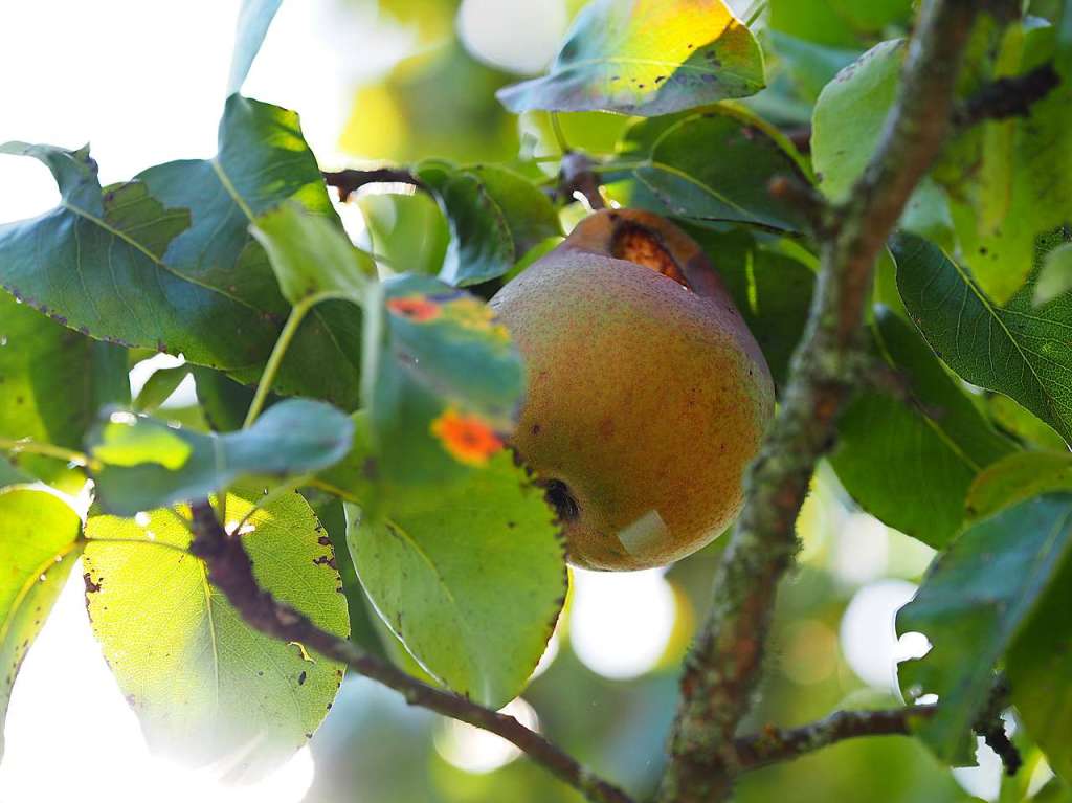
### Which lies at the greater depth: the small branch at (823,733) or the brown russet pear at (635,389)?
The brown russet pear.

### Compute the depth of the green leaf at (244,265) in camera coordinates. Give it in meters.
0.400m.

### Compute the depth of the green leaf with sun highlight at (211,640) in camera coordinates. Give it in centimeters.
38.7cm.

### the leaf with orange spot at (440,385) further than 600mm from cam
No.

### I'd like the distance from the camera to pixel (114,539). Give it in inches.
14.8in.

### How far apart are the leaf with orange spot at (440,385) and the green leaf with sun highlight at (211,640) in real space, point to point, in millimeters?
118mm.

